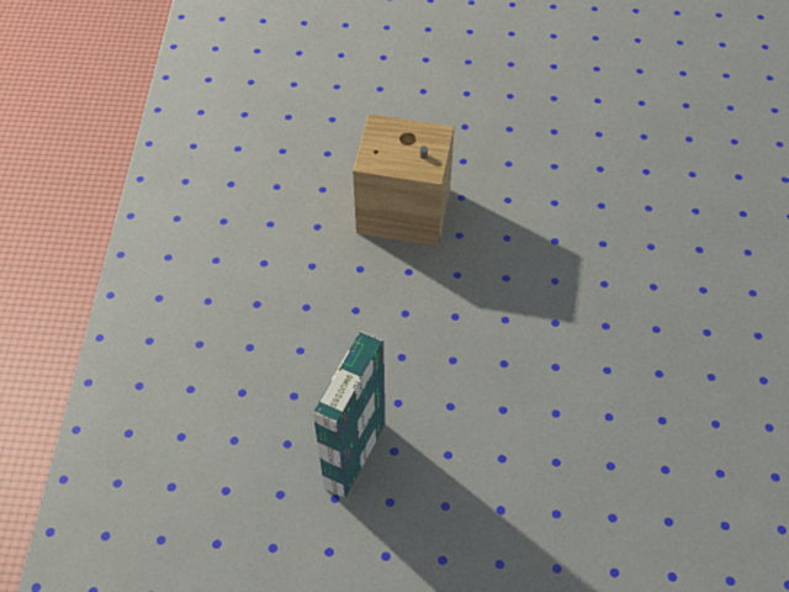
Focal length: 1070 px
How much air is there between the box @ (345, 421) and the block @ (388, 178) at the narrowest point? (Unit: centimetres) 15.5 cm
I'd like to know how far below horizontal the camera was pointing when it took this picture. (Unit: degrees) 58°
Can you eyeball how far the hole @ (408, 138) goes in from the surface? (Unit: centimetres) 0.8 cm
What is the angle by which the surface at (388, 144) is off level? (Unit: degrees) 0°
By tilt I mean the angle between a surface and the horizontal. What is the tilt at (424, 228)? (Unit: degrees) 90°
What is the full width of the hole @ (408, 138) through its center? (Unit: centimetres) 1.3 cm
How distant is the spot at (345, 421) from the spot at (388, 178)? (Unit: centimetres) 21.2 cm
